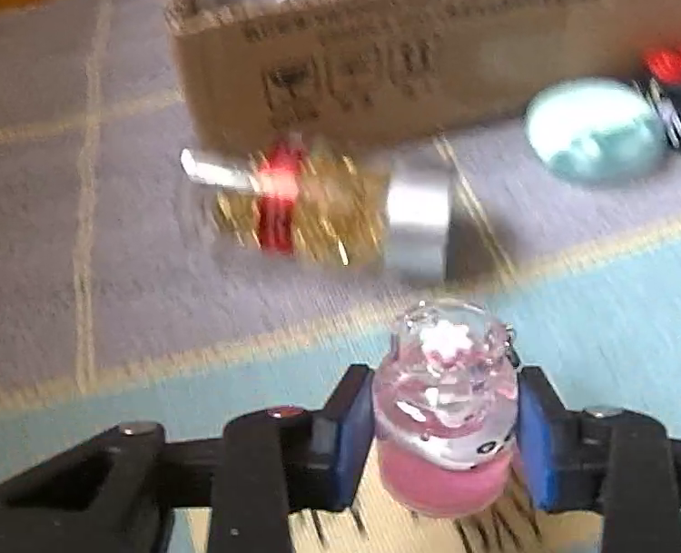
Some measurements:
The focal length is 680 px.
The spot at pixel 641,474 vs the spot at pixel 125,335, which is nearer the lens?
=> the spot at pixel 641,474
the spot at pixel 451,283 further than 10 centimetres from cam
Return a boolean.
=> true
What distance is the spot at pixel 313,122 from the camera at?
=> roughly 25.8 centimetres
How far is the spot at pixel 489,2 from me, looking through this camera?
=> roughly 23.5 centimetres
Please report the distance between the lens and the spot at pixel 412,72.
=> roughly 25.2 centimetres
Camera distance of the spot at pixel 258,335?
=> roughly 23.0 centimetres
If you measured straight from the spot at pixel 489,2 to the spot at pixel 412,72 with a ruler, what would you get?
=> roughly 4.0 centimetres
